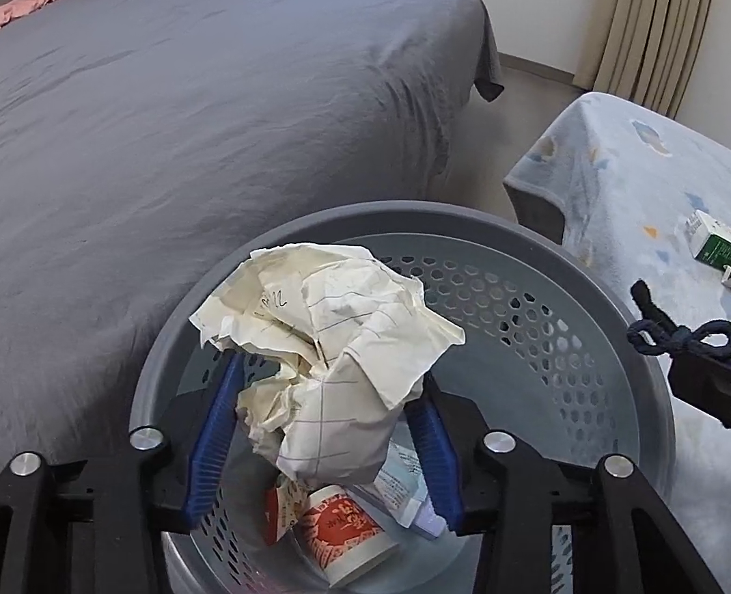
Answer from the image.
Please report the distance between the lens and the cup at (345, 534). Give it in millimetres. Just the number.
309

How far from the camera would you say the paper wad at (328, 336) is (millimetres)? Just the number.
105

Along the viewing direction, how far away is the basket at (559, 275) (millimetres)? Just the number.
238

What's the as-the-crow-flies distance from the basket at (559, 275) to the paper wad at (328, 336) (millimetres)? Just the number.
186

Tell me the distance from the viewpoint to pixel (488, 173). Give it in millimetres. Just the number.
1128

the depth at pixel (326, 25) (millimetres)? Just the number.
498

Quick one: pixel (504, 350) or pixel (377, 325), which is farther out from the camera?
pixel (504, 350)

